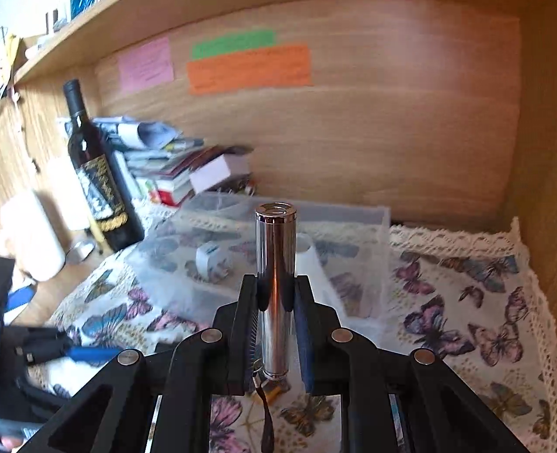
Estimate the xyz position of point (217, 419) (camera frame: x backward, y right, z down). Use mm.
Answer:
(-180, -50, 163)

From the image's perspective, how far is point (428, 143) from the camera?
328mm

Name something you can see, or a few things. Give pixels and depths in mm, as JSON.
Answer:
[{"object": "torch", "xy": [276, 279], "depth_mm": 106}]

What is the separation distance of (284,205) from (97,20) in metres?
0.28

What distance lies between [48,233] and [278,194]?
16.69 inches

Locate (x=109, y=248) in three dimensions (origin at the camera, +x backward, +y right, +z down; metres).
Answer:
(-0.413, -0.302, 0.042)

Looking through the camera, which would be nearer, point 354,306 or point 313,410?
point 313,410

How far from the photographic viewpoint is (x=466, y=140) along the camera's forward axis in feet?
0.99

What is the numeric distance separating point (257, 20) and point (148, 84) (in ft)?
0.80

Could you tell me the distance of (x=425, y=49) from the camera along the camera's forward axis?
0.838 feet

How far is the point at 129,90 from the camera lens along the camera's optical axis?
429mm

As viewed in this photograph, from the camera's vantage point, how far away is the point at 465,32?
21.6cm

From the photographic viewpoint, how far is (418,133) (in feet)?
1.07

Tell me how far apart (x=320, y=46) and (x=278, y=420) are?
1.391 ft

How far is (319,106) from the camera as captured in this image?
13.99 inches

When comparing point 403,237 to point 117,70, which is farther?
point 117,70

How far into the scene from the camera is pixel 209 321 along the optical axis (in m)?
0.26
